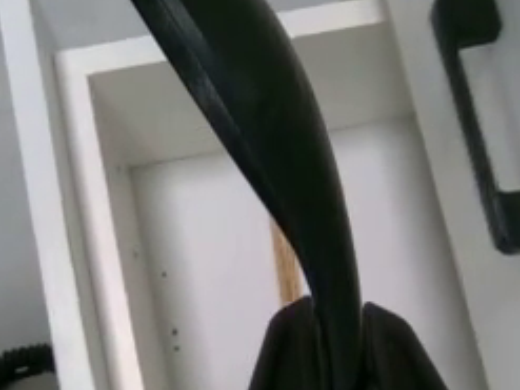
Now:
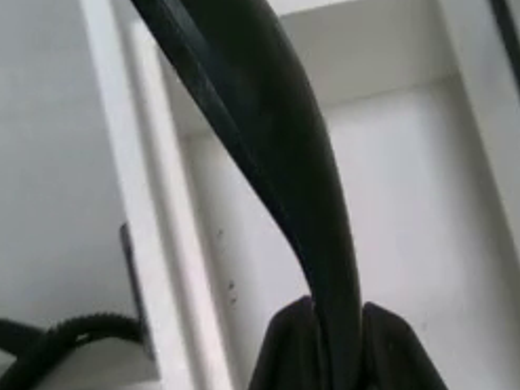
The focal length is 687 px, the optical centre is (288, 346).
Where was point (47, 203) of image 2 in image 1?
out of view
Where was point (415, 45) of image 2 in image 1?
[376, 80]
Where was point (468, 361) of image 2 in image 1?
out of view
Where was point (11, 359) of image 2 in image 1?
out of view
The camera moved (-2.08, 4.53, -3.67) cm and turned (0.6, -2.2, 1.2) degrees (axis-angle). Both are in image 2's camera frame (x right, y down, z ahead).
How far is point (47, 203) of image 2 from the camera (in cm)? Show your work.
In image 1: out of view, so can't triangulate
Estimated depth ~ 96.9 cm
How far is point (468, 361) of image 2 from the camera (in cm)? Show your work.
In image 1: out of view, so can't triangulate
Estimated depth ~ 54.1 cm
